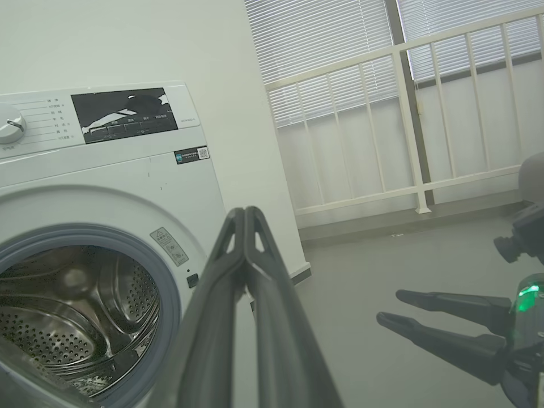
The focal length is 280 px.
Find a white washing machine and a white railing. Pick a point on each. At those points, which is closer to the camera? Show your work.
White washing machine: pixel (62, 207), depth ≈ 41.9 cm
White railing: pixel (416, 187), depth ≈ 185.0 cm
Depths: 41.9 < 185.0
Closer to the camera: white washing machine
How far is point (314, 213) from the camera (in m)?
2.094
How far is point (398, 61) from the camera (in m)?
1.698
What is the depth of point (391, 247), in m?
1.518
